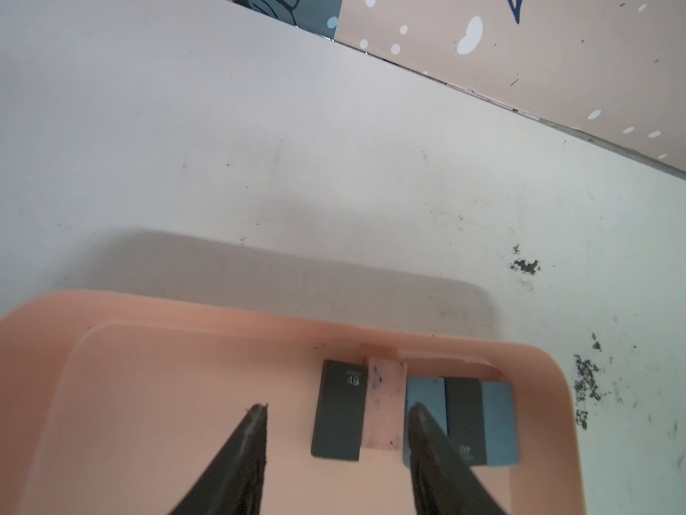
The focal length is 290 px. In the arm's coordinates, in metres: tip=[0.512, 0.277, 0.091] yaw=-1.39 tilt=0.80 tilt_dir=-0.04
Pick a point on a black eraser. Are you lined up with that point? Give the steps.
Black eraser: pixel (338, 410)
Spot straight below the gripper: (311, 393)
Error right in the picture ~ 0.014 m
Error up in the picture ~ -0.007 m
Picture right, in the arm's axes = (cos(yaw), sin(yaw)) = (cos(-1.39), sin(-1.39)) = (0.180, -0.984)
Picture up, in the arm's axes = (-sin(yaw), cos(yaw)) = (0.984, 0.180)
Move = error right * picture right + error up * picture up = 0.014 * (0.180, -0.984) + (-0.007) * (0.984, 0.180) = (-0.004, -0.015) m
New position = tip + move = (0.512, 0.277) + (-0.004, -0.015) = (0.508, 0.262) m
Distance to move = sqrt((-0.004)**2 + (-0.015)**2) = 0.016 m
Lined up (within 0.02 m)? 0.016 < 0.02, so yes
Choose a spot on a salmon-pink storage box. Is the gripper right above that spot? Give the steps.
Salmon-pink storage box: pixel (18, 339)
Spot straight below the gripper: (311, 393)
Error right in the picture ~ -0.121 m
Error up in the picture ~ 0.023 m
Picture right, in the arm's axes = (cos(yaw), sin(yaw)) = (cos(-1.39), sin(-1.39)) = (0.180, -0.984)
Picture up, in the arm's axes = (-sin(yaw), cos(yaw)) = (0.984, 0.180)
Move = error right * picture right + error up * picture up = -0.121 * (0.180, -0.984) + 0.023 * (0.984, 0.180) = (0.001, 0.123) m
New position = tip + move = (0.512, 0.277) + (0.001, 0.123) = (0.513, 0.400) m
Distance to move = sqrt(0.001**2 + 0.123**2) = 0.123 m
Lined up (within 0.02 m)? 0.123 >= 0.02, so no
